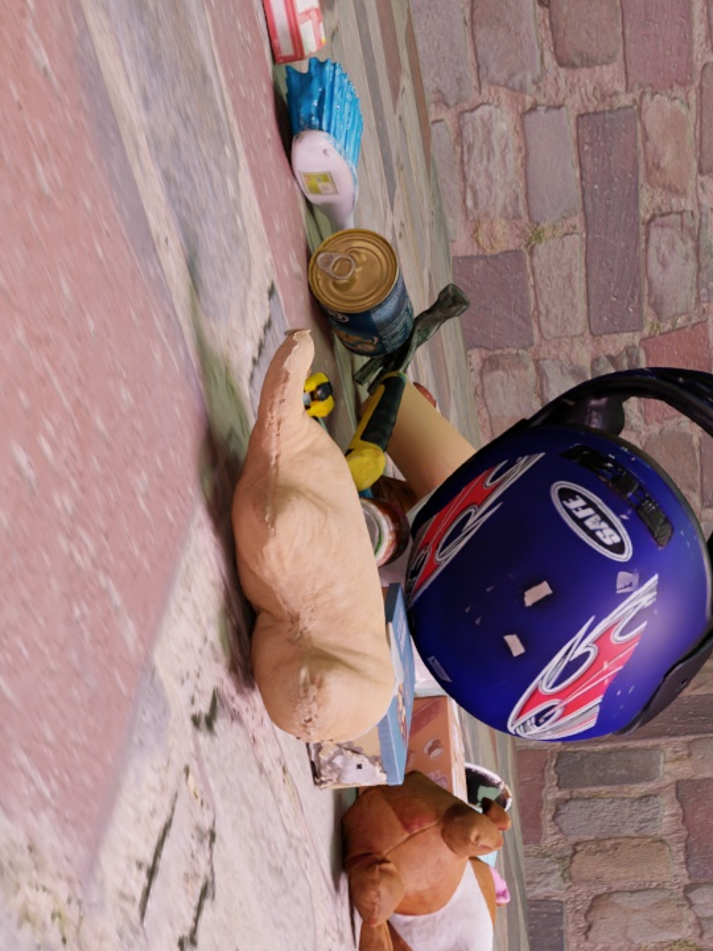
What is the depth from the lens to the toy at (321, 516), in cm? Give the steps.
Opposite edges: (285, 337), (348, 741)
Actual size parallel to the image plane ≈ 22.8 cm
Size in pixels = sqrt((348 - 285)^2 + (741 - 337)^2) = 409 px
Focal length ≈ 1210 px
Depth = focal length * actual size / size in pixels = 1210 * 22.8 / 409 = 67.5 cm
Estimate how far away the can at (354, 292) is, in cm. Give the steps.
Opposite edges: (341, 230), (377, 356)
Actual size parallel to the image plane ≈ 11.3 cm
Size in pixels = sqrt((377 - 341)^2 + (356 - 230)^2) = 131 px
Depth = focal length * actual size / size in pixels = 1210 * 11.3 / 131 = 104.4 cm
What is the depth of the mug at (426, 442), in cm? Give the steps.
Opposite edges: (408, 383), (470, 457)
Actual size parallel to the image plane ≈ 9.6 cm
Size in pixels = sqrt((470 - 408)^2 + (457 - 383)^2) = 97 px
Depth = focal length * actual size / size in pixels = 1210 * 9.6 / 97 = 119.8 cm
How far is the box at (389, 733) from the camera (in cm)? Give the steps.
Opposite edges: (390, 583), (367, 786)
Actual size parallel to the image plane ≈ 14.6 cm
Size in pixels = sqrt((390 - 367)^2 + (786 - 583)^2) = 204 px
Depth = focal length * actual size / size in pixels = 1210 * 14.6 / 204 = 86.6 cm
